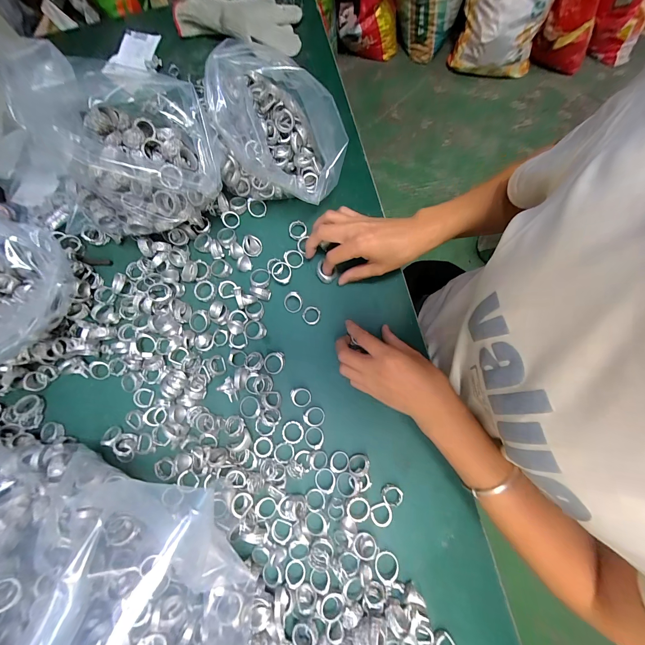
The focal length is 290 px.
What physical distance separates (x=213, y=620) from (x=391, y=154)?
149.7 centimetres

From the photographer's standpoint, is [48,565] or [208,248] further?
[208,248]

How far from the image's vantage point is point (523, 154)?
1.25 metres

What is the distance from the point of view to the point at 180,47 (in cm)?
45.7

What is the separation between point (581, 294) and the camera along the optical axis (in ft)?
0.58

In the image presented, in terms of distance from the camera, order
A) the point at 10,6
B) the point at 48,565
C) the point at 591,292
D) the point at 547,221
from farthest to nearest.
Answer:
the point at 10,6, the point at 48,565, the point at 547,221, the point at 591,292

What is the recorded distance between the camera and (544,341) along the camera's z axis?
0.19 metres

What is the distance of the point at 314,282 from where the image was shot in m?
0.38

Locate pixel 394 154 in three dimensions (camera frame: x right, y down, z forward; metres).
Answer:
(0.317, -0.740, 1.286)

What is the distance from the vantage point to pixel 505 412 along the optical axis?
219 mm

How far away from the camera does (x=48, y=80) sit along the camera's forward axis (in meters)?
0.36

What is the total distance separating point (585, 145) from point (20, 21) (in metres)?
2.18

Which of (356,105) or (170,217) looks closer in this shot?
(170,217)

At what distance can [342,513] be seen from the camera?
0.33 m

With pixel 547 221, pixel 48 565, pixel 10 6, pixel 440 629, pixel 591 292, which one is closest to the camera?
pixel 591 292

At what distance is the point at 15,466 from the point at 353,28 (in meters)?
1.79

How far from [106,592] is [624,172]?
1.692 ft

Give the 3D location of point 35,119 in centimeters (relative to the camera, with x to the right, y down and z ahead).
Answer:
(-37.2, -26.3, 37.7)

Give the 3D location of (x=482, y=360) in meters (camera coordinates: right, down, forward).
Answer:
(0.134, 0.032, 0.243)

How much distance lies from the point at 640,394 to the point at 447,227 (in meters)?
0.22

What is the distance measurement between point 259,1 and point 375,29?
1.22 meters

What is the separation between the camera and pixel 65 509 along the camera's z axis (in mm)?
281

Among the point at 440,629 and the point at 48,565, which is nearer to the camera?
the point at 48,565
